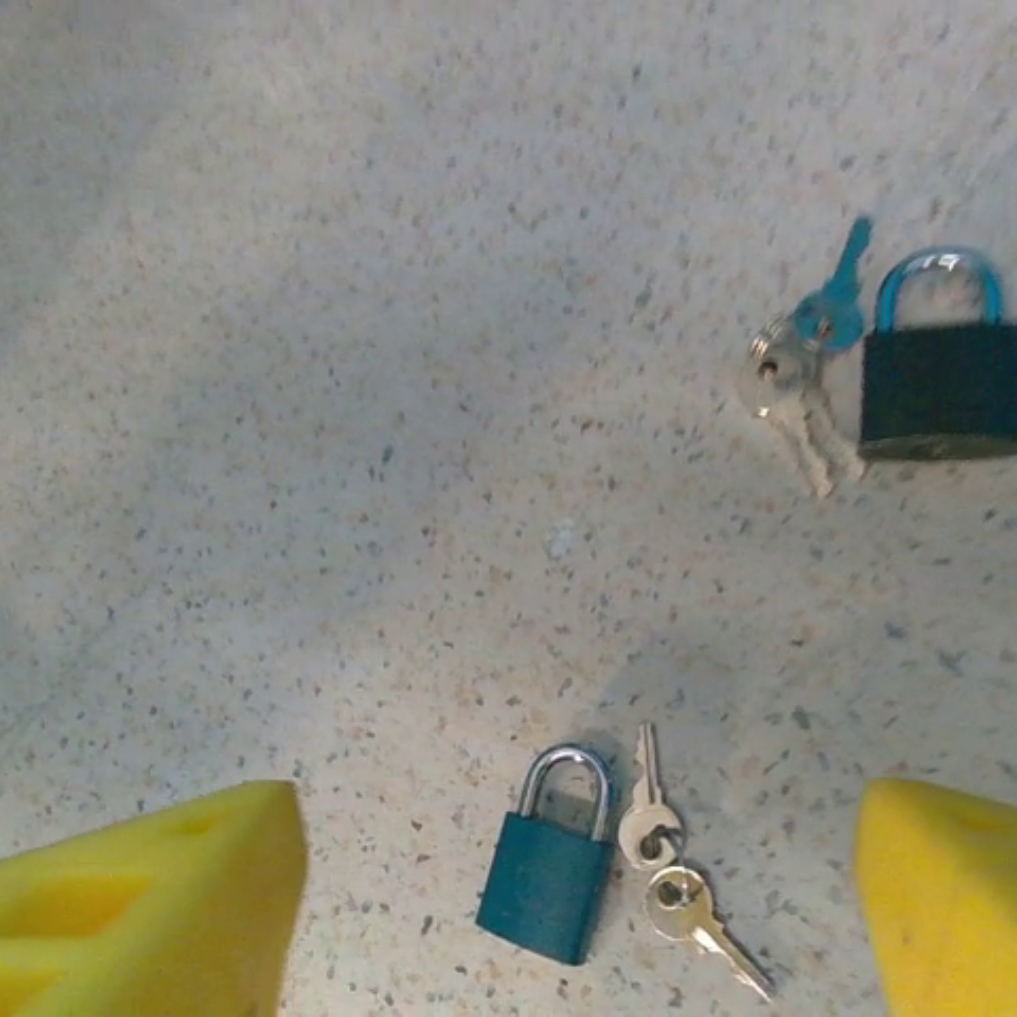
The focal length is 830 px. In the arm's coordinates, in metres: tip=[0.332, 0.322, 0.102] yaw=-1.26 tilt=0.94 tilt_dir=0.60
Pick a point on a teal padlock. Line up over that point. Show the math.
Teal padlock: pixel (545, 859)
Going straight down, the gripper lands at: (741, 854)
Offset right in the picture ≈ -0.039 m
Offset up in the picture ≈ 0.000 m
Picture right, in the arm's axes = (cos(yaw), sin(yaw)) = (cos(-1.26), sin(-1.26)) = (0.306, -0.952)
Picture up, in the arm's axes = (-sin(yaw), cos(yaw)) = (0.952, 0.306)
Move = offset right · picture right + offset up · picture up = -0.039 · (0.306, -0.952) + 0.000 · (0.952, 0.306) = (-0.012, 0.037) m
Target = tip + move = (0.332, 0.322) + (-0.012, 0.037) = (0.320, 0.359) m
Distance to move = √((-0.012)² + 0.037²) = 0.039 m
Already lined up (within 0.02 m)? 0.039 ≥ 0.02, so no
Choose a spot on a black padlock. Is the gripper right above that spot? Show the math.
Black padlock: pixel (943, 386)
Going straight down, the gripper lands at: (741, 854)
Offset right in the picture ≈ 0.055 m
Offset up in the picture ≈ 0.089 m
Picture right, in the arm's axes = (cos(yaw), sin(yaw)) = (cos(-1.26), sin(-1.26)) = (0.306, -0.952)
Picture up, in the arm's axes = (-sin(yaw), cos(yaw)) = (0.952, 0.306)
Move = offset right · picture right + offset up · picture up = 0.055 · (0.306, -0.952) + 0.089 · (0.952, 0.306) = (0.102, -0.025) m
Target = tip + move = (0.332, 0.322) + (0.102, -0.025) = (0.434, 0.297) m
Distance to move = √(0.102² + (-0.025)²) = 0.105 m
Lined up (within 0.02 m)? 0.105 ≥ 0.02, so no
